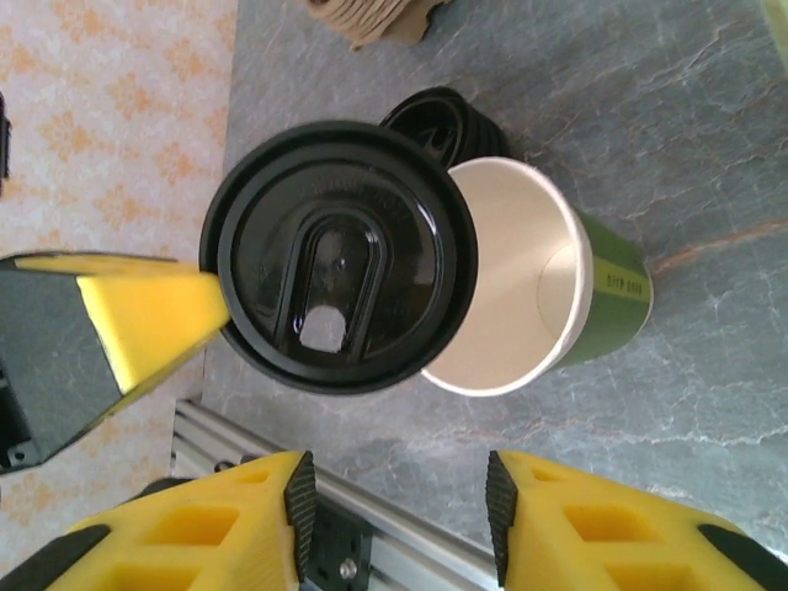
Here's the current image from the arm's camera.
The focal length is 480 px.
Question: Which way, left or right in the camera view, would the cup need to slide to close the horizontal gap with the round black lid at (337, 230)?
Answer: Left.

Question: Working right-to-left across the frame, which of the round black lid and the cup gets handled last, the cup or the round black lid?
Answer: The round black lid.

